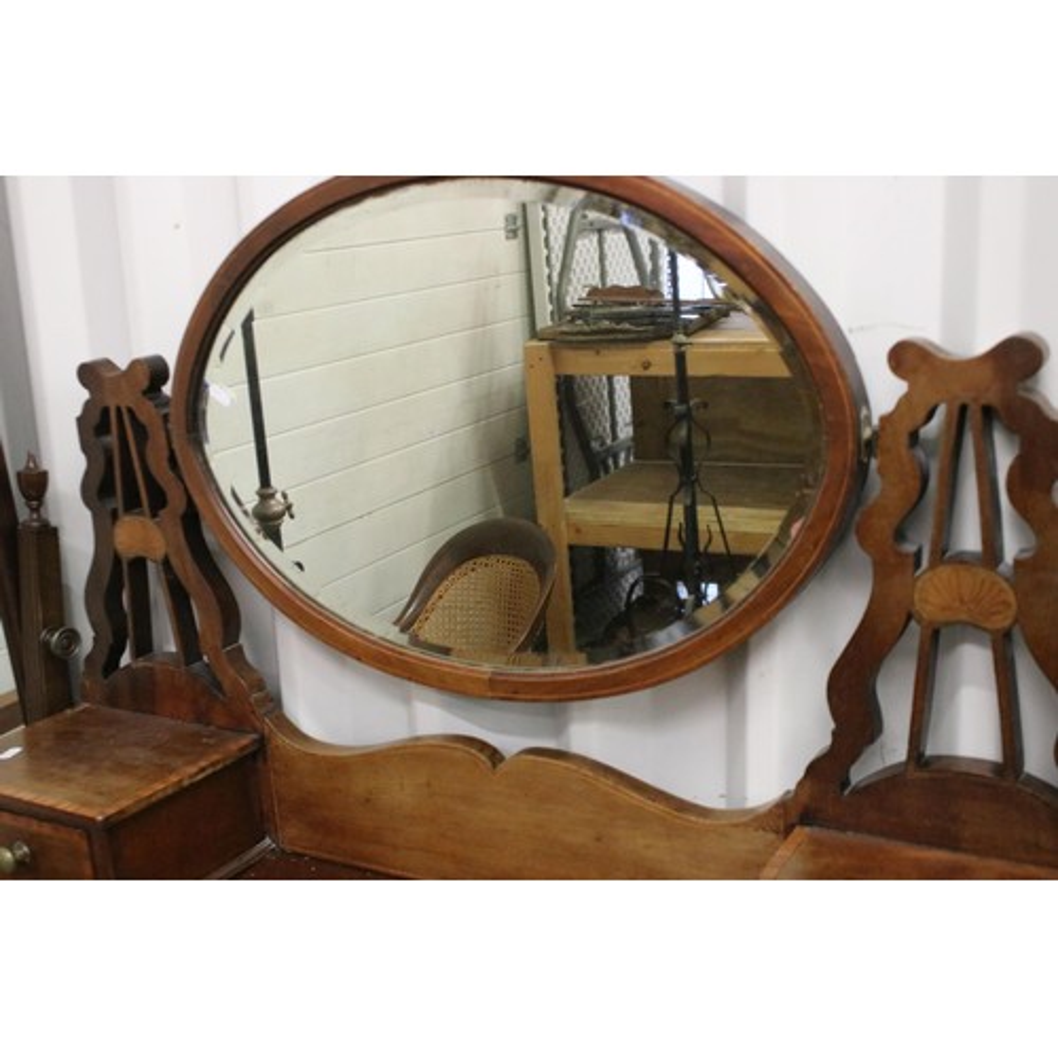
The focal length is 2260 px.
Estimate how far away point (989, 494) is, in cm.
187.6
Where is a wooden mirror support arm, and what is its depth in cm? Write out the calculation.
Pixel: (155, 566)
Edge pixels: (104, 362), (189, 718)
Size in the image = sqrt((189 - 104)**2 + (718 - 362)**2) = 366 px
Actual size ~ 37.1 cm
Depth = focal length * actual size / size in the image = 2260 * 37.1 / 366 = 229.1 cm
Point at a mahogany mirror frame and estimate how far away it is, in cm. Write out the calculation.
Pixel: (602, 678)
Edge pixels: (176, 449), (862, 443)
Size in the image = sqrt((862 - 176)**2 + (449 - 443)**2) = 686 px
Actual size ~ 60.2 cm
Depth = focal length * actual size / size in the image = 2260 * 60.2 / 686 = 198.3 cm
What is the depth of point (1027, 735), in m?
1.96
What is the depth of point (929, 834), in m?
1.96
